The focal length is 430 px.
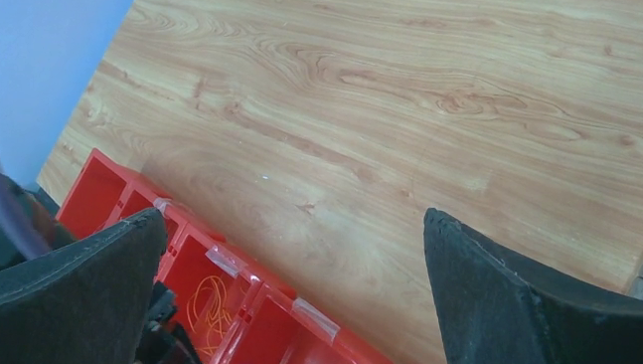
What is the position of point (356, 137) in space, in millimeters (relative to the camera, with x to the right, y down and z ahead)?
(37, -48, 465)

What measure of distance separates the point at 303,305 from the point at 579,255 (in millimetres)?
218

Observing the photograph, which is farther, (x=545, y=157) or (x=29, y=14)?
(x=29, y=14)

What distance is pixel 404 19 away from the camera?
478 mm

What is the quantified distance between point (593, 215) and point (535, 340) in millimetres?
314

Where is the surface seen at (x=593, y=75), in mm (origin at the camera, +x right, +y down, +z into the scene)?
(232, -91, 366)

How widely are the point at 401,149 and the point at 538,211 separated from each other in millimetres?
137

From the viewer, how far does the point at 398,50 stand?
1.546 feet

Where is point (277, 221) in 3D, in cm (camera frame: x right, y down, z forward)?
(-5.0, 4.4, 48.5)

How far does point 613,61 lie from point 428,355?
0.961ft

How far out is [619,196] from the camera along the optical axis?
33.2 cm

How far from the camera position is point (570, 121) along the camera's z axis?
0.364 meters

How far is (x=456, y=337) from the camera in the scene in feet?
0.379

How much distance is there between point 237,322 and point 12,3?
703mm

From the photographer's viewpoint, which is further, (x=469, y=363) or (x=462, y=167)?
(x=462, y=167)

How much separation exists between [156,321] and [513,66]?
37.0 cm

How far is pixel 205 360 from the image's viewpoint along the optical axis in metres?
0.472

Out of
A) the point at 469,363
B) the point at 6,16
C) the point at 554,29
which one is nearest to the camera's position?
the point at 469,363

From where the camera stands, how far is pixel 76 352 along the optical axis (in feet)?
0.302

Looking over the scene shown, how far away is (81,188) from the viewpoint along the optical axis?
57.7cm

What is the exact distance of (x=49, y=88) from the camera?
0.784 meters

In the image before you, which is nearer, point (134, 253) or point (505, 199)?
point (134, 253)

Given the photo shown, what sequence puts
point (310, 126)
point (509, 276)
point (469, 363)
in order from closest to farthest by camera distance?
point (509, 276) → point (469, 363) → point (310, 126)
